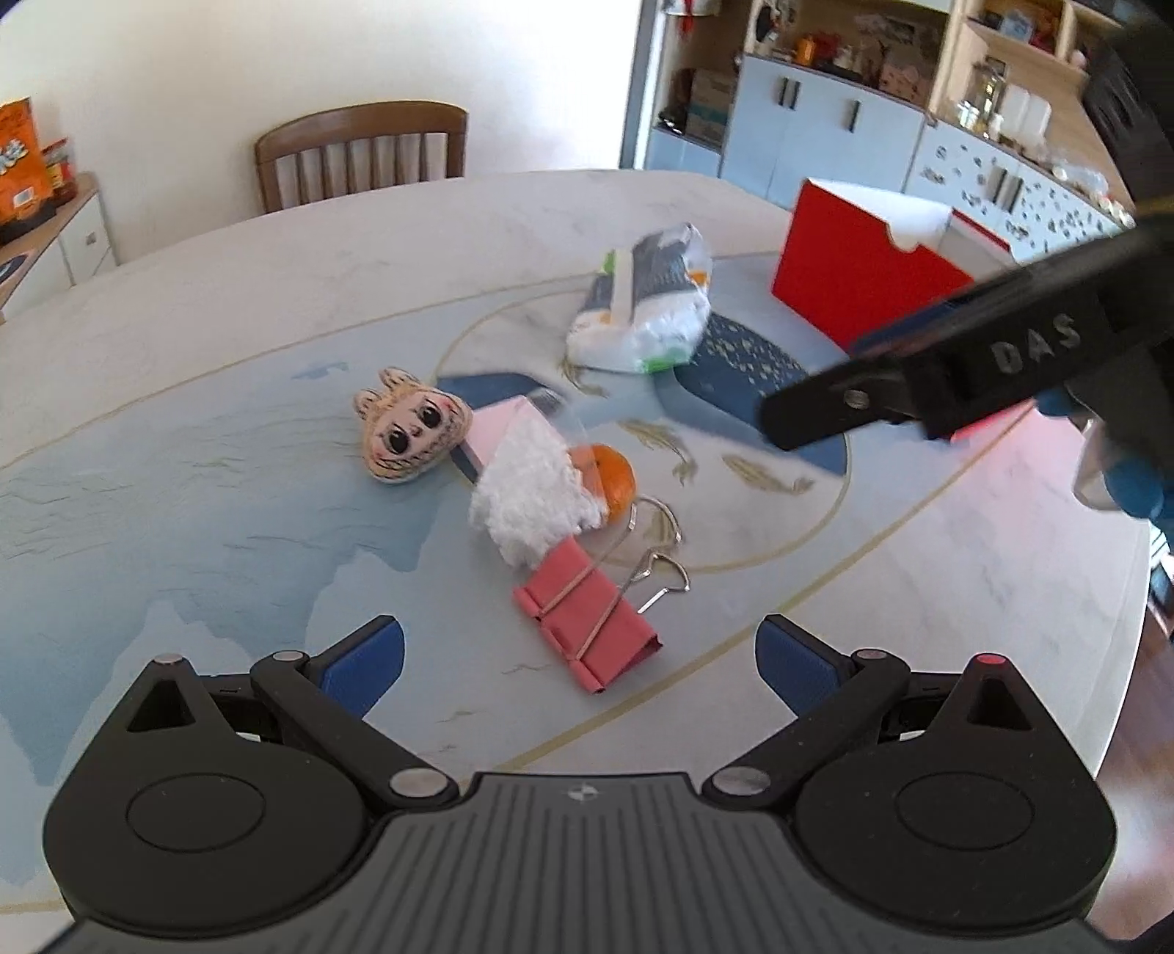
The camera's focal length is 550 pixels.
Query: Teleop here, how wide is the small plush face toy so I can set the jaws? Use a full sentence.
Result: A grasp on the small plush face toy requires a jaw opening of about 48 mm.
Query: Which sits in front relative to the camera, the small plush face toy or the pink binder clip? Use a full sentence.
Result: Looking at the small plush face toy and the pink binder clip, what sits nearer the lens is the pink binder clip.
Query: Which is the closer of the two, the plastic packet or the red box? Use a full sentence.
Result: Of the plastic packet and the red box, nearest the camera position is the plastic packet.
